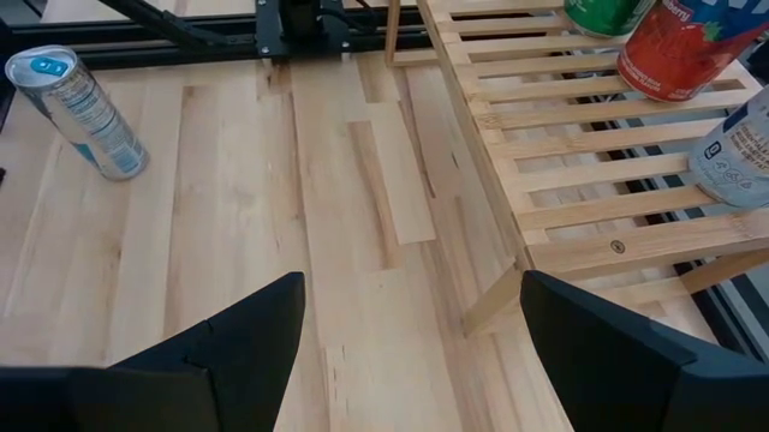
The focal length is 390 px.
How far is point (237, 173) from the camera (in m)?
0.438
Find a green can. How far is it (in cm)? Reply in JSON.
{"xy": [604, 18], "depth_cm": 31.0}
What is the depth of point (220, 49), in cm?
50.9
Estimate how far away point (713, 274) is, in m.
0.368
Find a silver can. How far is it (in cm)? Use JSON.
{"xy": [46, 72], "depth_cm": 31.5}
